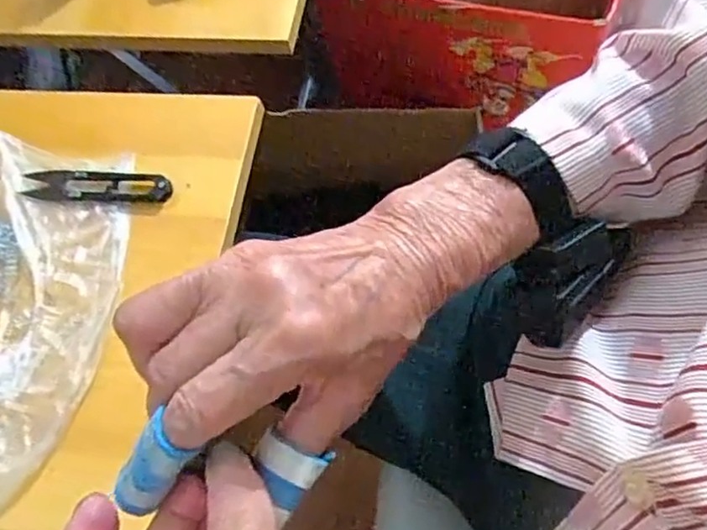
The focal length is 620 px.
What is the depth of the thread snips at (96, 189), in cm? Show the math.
Edge pixels: (24, 179), (172, 185)
Real span ≈ 9.9 cm
Span in the image = √((172 - 24)² + (185 - 179)²) = 148 px
Depth = focal length × real span / span in the image = 620 × 9.9 / 148 = 41.5 cm
